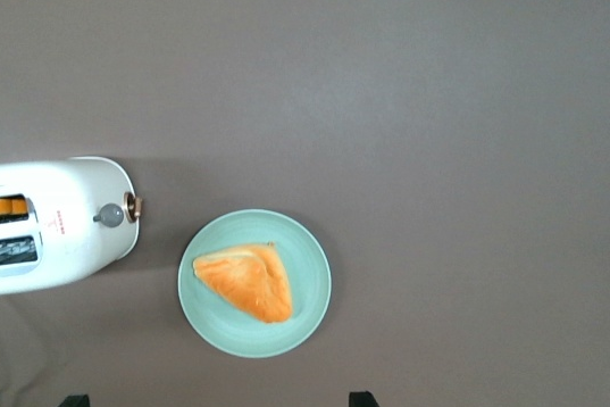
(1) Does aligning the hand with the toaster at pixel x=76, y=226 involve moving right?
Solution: no
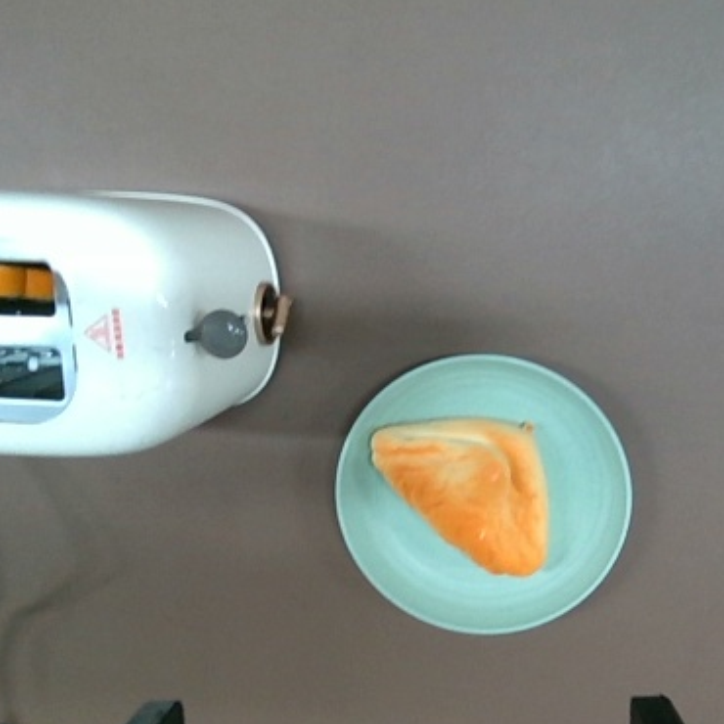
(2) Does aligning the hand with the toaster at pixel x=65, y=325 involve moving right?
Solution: no
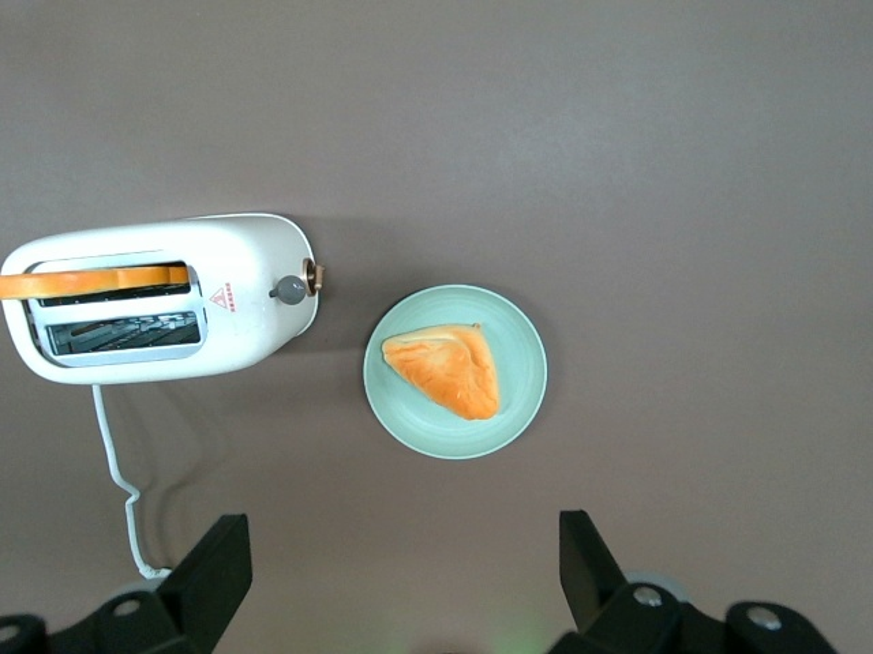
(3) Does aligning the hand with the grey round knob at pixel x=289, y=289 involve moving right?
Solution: no
